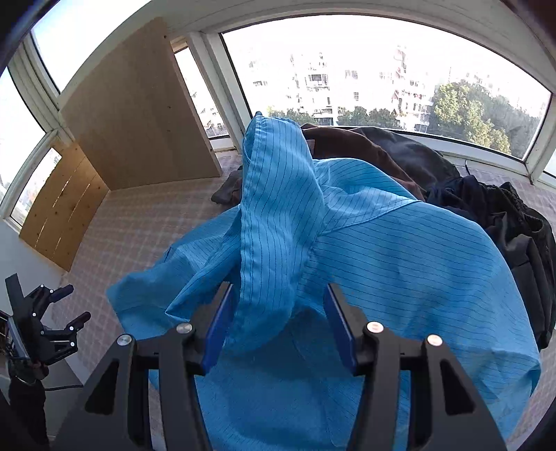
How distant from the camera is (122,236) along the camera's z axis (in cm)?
48.4

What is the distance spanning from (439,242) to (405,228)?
3.4 centimetres

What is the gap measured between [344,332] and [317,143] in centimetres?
34.1

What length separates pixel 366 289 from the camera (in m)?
0.15

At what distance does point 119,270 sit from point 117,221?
188mm

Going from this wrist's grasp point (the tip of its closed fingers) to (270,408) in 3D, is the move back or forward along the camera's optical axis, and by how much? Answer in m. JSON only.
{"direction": "forward", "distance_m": 0.034}

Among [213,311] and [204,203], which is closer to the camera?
[213,311]

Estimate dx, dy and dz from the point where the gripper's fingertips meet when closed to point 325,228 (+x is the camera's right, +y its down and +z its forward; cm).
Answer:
(3.4, -3.9, 3.3)

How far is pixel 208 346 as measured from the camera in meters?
0.07

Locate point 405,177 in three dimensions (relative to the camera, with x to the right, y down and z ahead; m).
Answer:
(0.221, -0.095, 0.322)

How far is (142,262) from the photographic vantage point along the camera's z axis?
1.371 ft

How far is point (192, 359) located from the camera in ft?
0.20

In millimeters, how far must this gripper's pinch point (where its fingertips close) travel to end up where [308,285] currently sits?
37

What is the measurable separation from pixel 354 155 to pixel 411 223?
240mm

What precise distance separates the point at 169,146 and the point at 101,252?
39.5cm

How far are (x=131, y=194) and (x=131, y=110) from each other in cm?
33.1

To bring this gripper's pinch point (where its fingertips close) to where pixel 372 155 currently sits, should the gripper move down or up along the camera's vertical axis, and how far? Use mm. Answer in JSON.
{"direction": "up", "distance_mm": 173}

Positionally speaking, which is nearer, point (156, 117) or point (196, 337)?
point (196, 337)

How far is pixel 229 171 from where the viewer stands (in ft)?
1.61

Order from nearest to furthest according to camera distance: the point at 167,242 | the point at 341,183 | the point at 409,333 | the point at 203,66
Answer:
1. the point at 409,333
2. the point at 341,183
3. the point at 203,66
4. the point at 167,242

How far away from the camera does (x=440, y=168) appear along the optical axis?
1.133ft

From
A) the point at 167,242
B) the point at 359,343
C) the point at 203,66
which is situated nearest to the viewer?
the point at 359,343

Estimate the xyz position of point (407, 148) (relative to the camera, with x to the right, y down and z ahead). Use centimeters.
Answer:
(27.8, -18.0, 37.9)

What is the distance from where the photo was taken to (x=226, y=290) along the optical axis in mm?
102

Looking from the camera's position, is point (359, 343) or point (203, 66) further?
point (203, 66)

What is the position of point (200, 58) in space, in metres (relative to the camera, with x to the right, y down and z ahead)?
(-0.155, -0.337, 0.293)

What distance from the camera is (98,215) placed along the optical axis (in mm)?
588
